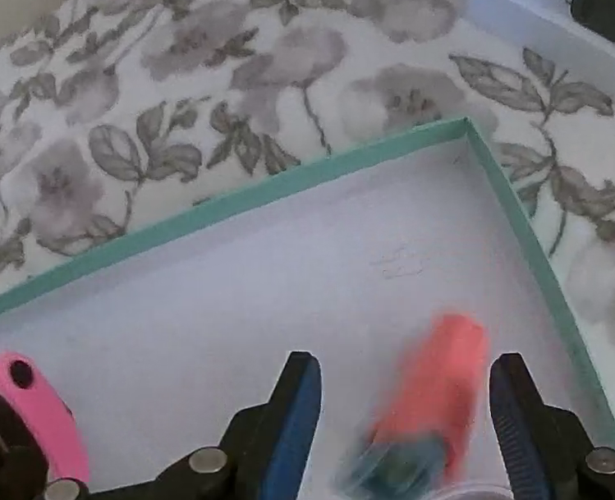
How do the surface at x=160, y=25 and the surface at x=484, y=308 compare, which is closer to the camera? The surface at x=484, y=308
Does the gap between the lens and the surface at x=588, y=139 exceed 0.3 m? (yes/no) No
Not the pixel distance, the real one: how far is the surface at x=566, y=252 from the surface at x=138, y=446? 0.208 m
